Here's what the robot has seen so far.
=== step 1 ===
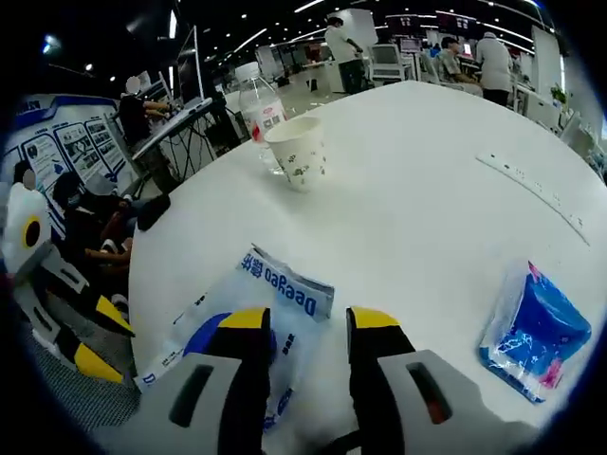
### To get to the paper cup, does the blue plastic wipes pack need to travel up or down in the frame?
up

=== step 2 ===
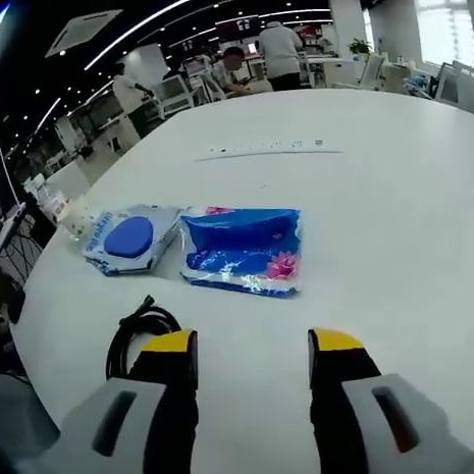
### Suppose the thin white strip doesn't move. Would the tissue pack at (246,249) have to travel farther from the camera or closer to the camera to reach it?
farther

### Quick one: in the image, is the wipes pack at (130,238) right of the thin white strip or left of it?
left

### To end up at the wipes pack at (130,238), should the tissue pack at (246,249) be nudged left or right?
left

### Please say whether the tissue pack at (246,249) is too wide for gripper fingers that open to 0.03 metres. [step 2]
yes

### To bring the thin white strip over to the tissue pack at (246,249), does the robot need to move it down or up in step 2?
down

